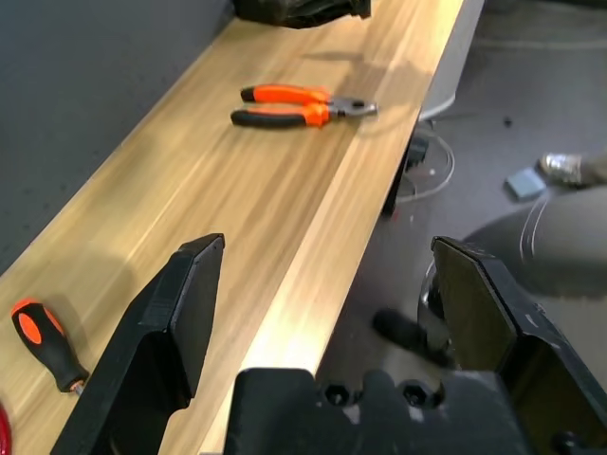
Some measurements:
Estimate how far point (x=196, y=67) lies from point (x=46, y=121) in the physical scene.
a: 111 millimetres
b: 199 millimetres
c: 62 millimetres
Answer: b: 199 millimetres
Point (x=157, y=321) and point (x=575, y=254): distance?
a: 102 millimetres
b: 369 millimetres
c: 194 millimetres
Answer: b: 369 millimetres
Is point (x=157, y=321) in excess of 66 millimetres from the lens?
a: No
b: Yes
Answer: b: Yes
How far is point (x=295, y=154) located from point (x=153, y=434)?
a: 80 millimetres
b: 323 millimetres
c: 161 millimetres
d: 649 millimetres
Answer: b: 323 millimetres
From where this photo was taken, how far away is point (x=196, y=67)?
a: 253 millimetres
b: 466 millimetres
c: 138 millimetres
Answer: b: 466 millimetres
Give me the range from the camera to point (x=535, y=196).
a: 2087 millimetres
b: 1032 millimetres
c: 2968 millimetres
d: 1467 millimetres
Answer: b: 1032 millimetres
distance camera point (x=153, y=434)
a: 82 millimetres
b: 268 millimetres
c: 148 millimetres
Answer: a: 82 millimetres
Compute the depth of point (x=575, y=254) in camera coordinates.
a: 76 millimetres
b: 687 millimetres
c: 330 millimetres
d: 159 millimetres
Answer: c: 330 millimetres
